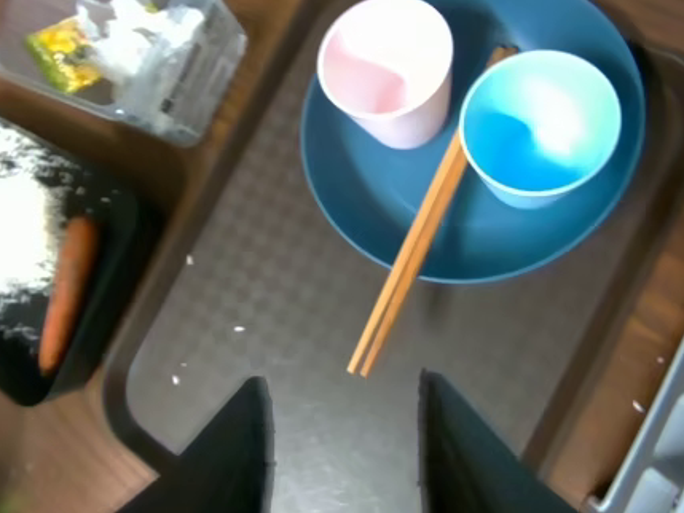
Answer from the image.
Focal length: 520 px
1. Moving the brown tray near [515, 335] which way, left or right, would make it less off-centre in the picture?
left
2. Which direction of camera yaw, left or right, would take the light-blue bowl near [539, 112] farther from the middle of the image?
left
